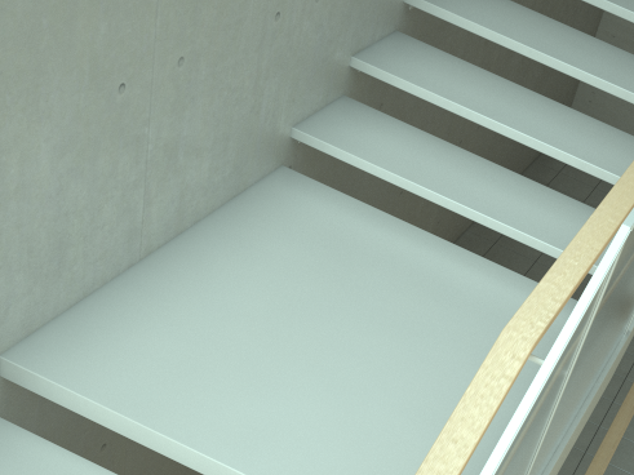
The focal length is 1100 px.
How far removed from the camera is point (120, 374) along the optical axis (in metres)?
3.42

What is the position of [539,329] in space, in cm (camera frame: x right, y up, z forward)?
(50, -19, 257)

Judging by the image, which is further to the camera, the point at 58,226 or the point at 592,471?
the point at 592,471

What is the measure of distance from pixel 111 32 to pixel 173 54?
14.4 inches

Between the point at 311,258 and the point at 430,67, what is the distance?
53.6 inches

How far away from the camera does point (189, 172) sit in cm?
412

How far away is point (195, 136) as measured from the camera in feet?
13.4

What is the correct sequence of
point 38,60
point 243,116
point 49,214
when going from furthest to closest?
point 243,116 → point 49,214 → point 38,60

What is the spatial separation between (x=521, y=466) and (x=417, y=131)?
2753 mm

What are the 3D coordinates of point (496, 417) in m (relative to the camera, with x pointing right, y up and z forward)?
(0.58, -0.55, 3.63)

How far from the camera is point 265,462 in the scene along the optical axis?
10.5 feet

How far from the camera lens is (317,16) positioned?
4675mm

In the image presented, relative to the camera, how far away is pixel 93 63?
341 centimetres

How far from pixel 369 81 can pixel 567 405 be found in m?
2.69

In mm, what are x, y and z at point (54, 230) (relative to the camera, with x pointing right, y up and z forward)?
(-745, 1, 3466)

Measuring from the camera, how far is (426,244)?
4.55 metres

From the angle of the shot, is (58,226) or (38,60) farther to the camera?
(58,226)

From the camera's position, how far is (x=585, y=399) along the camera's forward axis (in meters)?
3.67

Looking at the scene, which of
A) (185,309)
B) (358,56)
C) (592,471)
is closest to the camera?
(185,309)

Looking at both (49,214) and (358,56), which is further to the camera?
(358,56)

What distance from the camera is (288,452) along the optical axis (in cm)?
326

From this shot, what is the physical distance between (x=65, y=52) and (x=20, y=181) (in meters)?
0.34

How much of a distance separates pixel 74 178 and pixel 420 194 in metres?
1.59
